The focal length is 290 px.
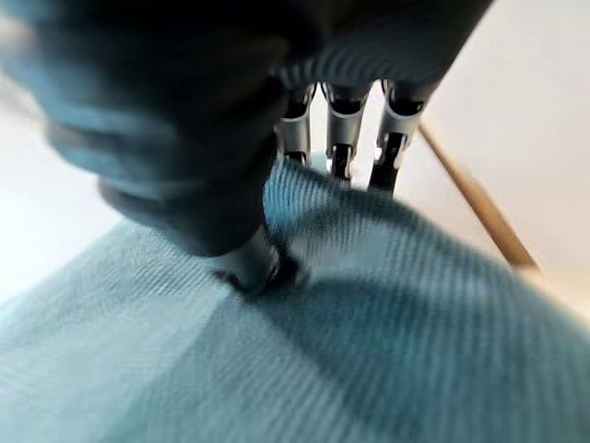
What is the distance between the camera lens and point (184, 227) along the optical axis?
0.249 ft

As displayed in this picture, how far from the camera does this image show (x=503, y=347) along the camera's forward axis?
0.08m

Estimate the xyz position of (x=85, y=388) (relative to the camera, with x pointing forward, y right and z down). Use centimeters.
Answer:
(13.9, -9.5, 7.3)

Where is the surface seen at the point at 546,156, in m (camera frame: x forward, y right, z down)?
(0.571, 0.522, -0.156)

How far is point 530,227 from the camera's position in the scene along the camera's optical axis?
0.55m

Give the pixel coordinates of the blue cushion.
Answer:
(387, 351)

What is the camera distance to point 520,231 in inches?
21.82

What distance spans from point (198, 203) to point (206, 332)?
0.09 metres

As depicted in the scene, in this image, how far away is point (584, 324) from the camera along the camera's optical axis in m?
0.08

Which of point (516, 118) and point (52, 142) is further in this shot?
point (516, 118)

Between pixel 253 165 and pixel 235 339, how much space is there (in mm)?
90

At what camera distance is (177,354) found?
0.14 metres

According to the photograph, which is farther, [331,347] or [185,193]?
[331,347]

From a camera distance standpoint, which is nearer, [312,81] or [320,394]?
[312,81]

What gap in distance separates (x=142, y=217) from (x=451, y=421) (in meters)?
0.10

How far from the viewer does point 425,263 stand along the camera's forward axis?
10.9 centimetres

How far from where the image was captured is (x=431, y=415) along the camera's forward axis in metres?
0.09

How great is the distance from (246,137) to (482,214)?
0.67 metres
